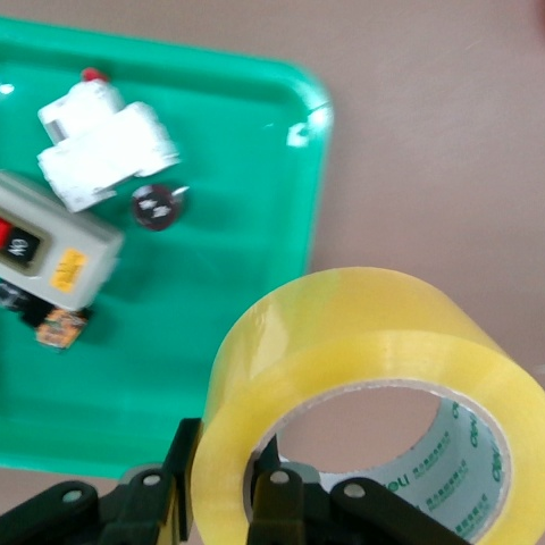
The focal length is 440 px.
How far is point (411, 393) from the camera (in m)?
0.38
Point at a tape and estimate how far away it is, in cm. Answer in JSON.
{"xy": [338, 332], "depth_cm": 11.8}
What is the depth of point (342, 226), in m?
0.33
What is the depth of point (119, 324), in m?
0.35
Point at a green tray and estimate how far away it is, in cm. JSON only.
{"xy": [97, 408], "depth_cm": 37.4}
